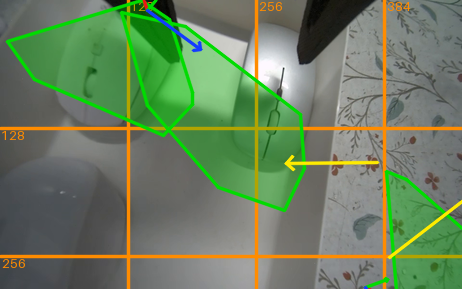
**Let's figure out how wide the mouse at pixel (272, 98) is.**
It's about 2.2in across.

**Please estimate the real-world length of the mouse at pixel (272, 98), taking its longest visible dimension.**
My estimate is 3.9in.

